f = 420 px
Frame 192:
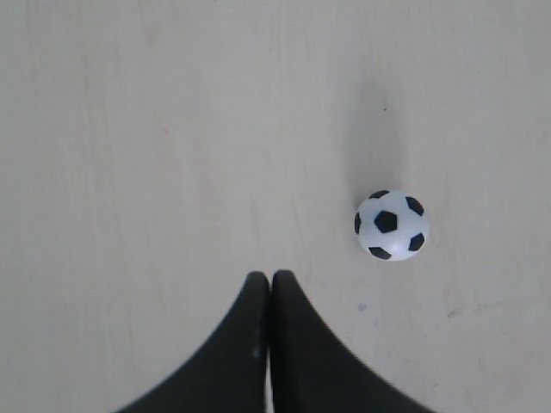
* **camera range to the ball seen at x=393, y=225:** 19.7 centimeters
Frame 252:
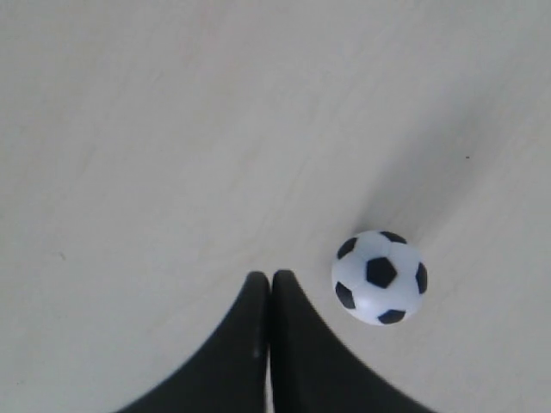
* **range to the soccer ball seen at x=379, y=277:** 14.9 centimeters
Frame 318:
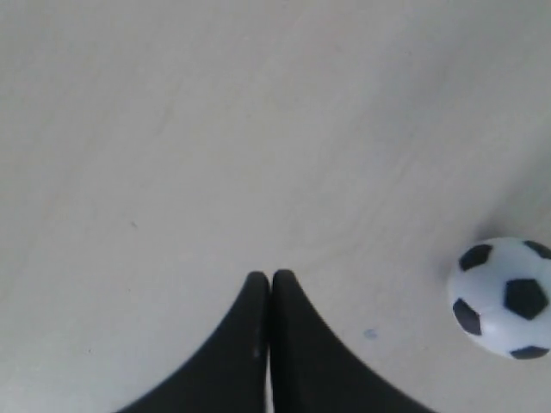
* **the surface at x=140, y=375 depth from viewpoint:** 16.4 centimeters
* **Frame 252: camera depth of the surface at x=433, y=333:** 19.0 centimeters
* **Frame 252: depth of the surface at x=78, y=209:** 16.7 centimeters
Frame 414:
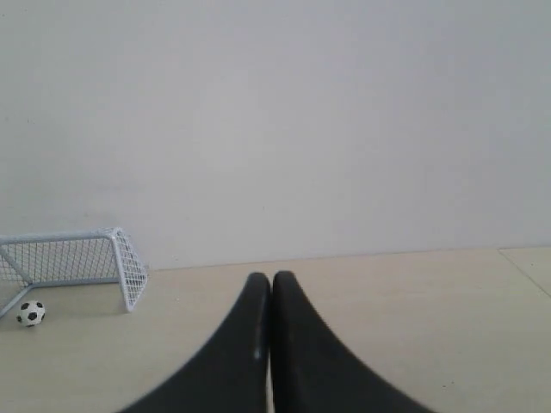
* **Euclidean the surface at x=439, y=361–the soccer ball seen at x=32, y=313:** 54.0 centimeters
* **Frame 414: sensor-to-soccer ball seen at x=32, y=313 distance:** 60.4 centimeters
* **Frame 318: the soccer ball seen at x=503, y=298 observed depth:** 11.6 centimeters
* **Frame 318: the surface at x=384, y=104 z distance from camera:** 13.6 centimeters
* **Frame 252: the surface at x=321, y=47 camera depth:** 16.9 centimeters
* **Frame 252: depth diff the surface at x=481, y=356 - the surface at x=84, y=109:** 3.1 centimeters
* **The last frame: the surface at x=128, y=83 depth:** 60.8 centimeters
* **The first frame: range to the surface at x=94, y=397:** 21.1 centimeters
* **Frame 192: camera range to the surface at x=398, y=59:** 23.6 centimeters
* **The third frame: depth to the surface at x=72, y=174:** 14.7 centimeters
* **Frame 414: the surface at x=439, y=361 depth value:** 47.4 centimeters
